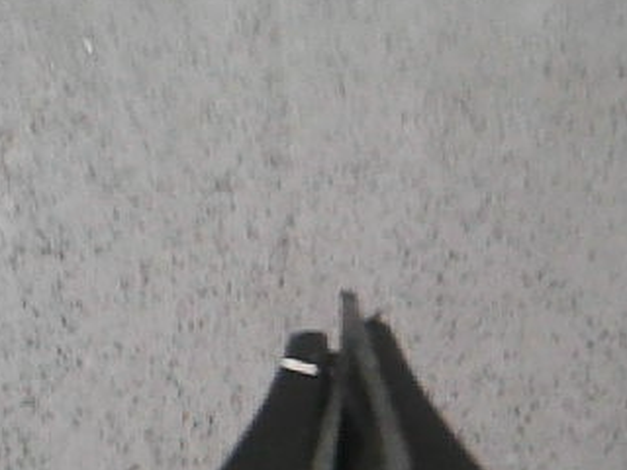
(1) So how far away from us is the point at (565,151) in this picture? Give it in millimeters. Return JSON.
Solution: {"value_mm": 348}
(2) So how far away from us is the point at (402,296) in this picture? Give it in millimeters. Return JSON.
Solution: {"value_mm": 304}
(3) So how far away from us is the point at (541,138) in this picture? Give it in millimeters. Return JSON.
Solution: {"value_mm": 354}
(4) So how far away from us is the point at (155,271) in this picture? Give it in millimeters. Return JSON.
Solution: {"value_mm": 315}
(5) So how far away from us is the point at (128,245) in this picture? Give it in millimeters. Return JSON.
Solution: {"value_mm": 323}
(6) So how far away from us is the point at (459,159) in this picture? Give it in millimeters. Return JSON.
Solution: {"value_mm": 348}
